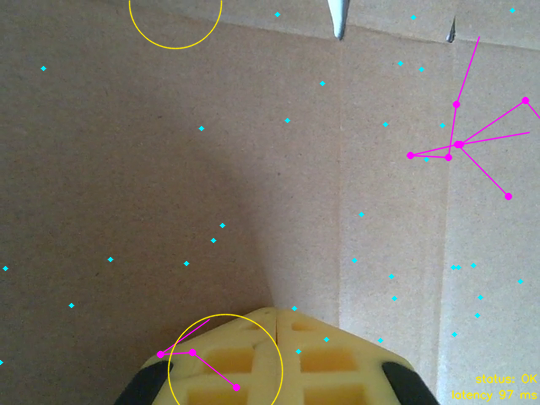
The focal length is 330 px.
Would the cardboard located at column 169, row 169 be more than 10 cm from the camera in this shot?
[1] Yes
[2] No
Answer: [2]
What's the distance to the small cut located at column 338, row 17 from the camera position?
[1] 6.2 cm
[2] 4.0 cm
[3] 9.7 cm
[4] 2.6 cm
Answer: [3]
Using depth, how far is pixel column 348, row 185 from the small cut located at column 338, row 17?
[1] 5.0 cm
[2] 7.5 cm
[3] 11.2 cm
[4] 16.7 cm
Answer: [1]
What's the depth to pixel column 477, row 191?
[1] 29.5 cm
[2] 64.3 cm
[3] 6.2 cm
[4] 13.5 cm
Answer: [4]
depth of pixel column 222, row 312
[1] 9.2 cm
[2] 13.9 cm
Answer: [1]
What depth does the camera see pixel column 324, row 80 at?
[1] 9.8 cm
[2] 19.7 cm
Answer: [1]
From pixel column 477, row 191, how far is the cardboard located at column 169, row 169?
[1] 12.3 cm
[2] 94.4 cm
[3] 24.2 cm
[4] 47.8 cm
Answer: [1]
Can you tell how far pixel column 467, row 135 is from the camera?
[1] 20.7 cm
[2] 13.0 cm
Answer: [2]
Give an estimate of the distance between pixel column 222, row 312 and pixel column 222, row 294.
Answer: 0.5 cm
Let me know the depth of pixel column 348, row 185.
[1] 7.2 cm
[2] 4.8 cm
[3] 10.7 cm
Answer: [3]
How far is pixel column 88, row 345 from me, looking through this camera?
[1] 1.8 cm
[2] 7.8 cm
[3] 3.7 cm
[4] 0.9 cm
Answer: [2]
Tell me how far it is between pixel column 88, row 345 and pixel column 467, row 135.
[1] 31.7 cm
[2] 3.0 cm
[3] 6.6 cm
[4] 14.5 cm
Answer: [4]
